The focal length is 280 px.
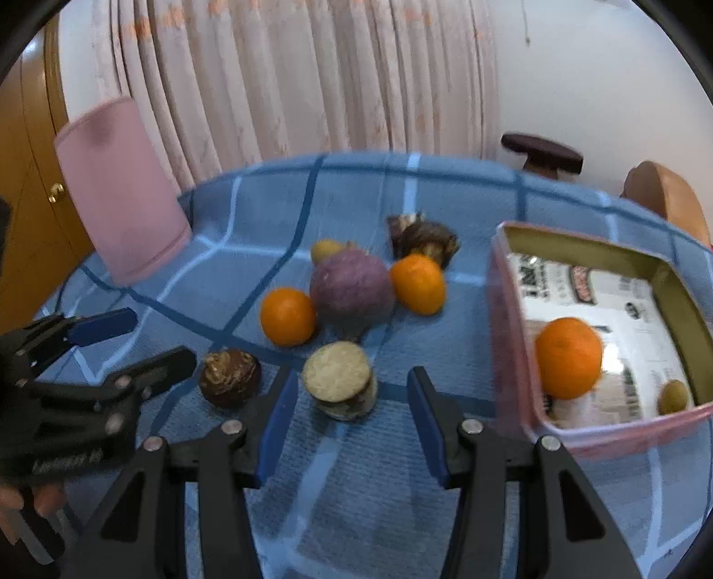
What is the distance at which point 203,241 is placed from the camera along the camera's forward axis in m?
0.296

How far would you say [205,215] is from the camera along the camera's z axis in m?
0.331

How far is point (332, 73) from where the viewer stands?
0.903m

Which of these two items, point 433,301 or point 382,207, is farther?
point 382,207

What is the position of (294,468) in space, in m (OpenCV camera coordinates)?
(-0.030, 0.087, 0.113)

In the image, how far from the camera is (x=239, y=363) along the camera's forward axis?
14.1cm

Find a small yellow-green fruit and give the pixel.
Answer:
(673,397)

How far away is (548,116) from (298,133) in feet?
6.513

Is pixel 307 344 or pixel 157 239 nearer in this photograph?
pixel 307 344

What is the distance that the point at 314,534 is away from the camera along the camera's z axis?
8.6 centimetres

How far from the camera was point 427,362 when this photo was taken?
15.4 centimetres

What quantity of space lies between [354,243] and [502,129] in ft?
8.044

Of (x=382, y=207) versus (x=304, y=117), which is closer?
(x=382, y=207)

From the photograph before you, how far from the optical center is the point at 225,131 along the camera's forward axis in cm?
78.7

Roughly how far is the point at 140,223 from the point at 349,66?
3.906ft

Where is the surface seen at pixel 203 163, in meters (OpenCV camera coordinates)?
(-0.523, -0.446, 0.784)

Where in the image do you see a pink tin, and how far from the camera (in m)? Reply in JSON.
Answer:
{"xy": [512, 321], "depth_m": 0.122}

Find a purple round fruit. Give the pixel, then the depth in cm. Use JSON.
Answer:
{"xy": [351, 286], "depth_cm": 14.6}

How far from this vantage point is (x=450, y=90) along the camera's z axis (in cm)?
142.0

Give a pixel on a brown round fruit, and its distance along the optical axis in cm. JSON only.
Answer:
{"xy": [230, 377], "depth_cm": 13.4}

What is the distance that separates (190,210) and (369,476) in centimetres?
40.5
